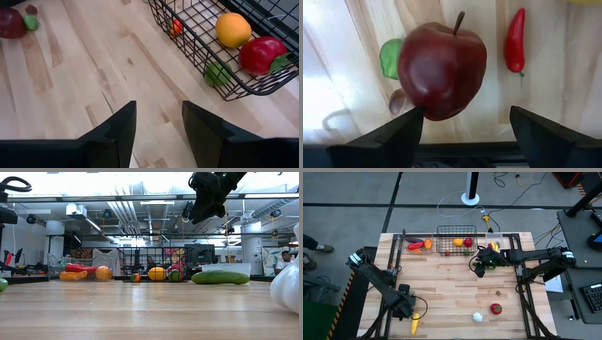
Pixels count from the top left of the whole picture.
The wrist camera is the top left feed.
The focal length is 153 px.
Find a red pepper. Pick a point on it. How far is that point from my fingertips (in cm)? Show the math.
Where the fingertips would meet: pixel (163, 108), depth ≈ 10.9 cm
Red pepper: pixel (261, 53), depth ≈ 25.0 cm
Forward = object depth − fingertip depth = 25.0 − 10.9 = 14.1 cm
Right of the fingertips ≈ 17.9 cm
Down from the fingertips ≈ -6.7 cm
Distance = √(forward² + right² + down²) = √(14.1² + 17.9² + (-6.7)²) = 23.8 cm
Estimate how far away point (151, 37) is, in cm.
36.0
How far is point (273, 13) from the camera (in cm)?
32.1
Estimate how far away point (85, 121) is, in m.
0.293
